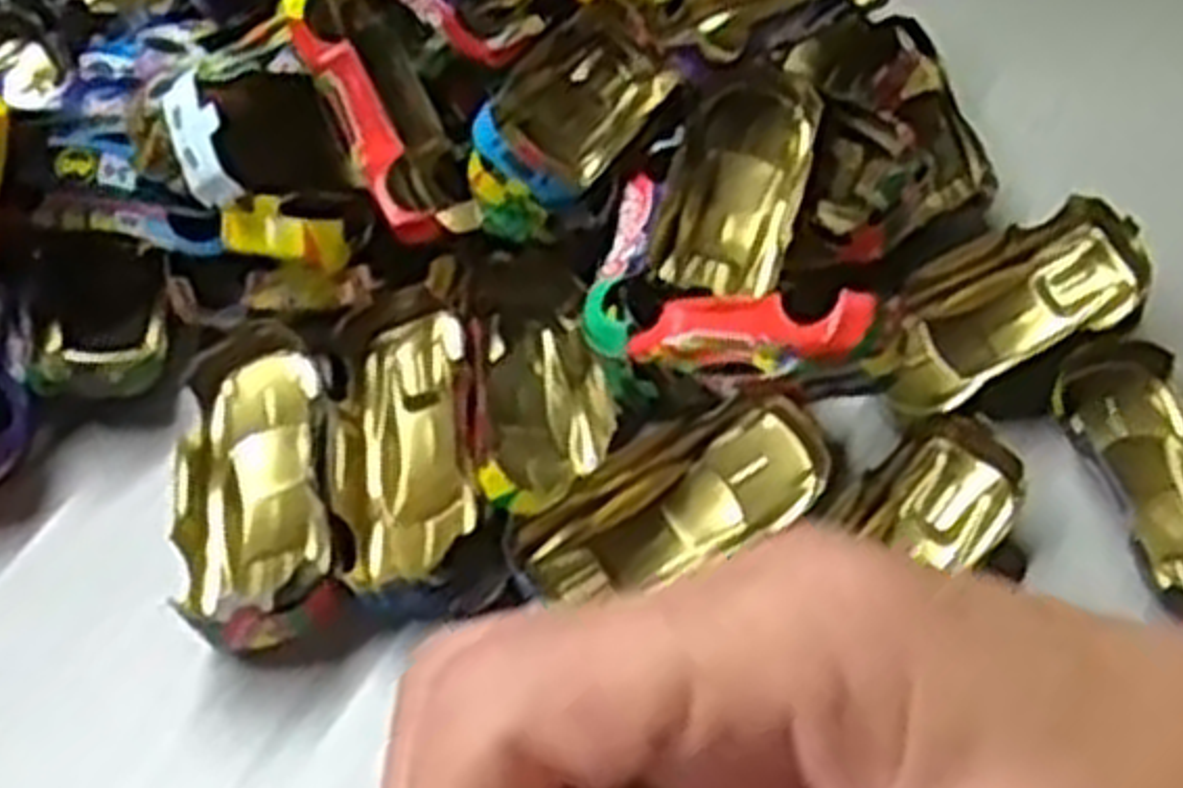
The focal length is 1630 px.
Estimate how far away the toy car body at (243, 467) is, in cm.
32.4
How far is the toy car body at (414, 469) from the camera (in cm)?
33.2
